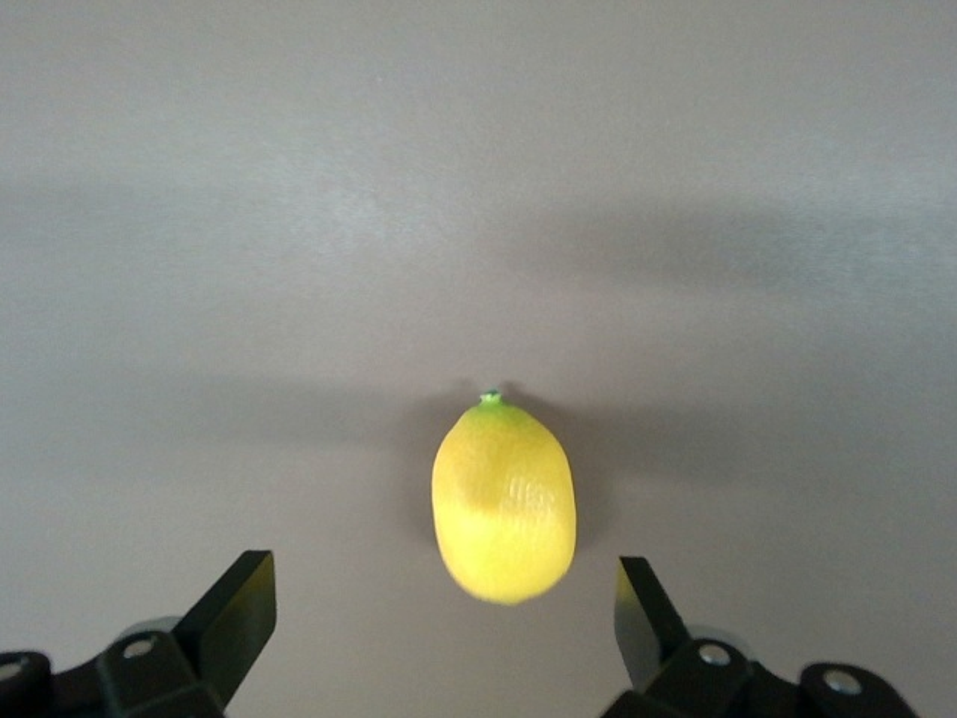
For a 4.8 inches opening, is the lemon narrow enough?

Yes

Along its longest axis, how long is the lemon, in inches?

Around 3.6 inches long.

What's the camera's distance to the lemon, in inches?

Roughly 9.0 inches.

